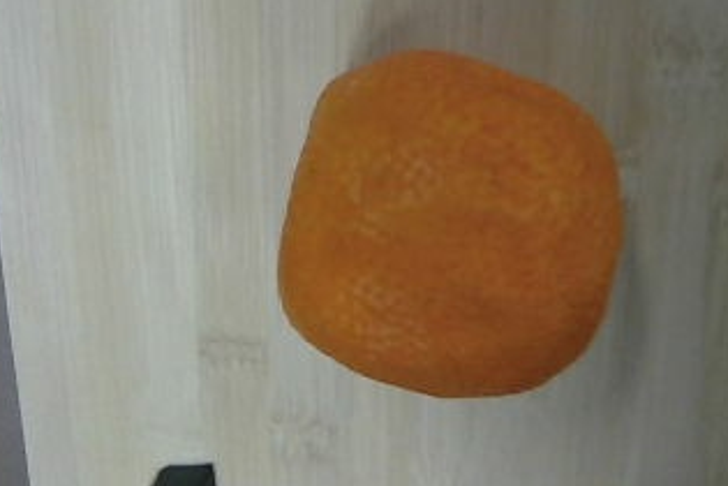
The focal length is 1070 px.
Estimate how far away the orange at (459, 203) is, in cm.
22.1
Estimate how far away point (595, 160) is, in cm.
22.6
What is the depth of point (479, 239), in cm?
20.8
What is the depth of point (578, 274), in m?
0.21
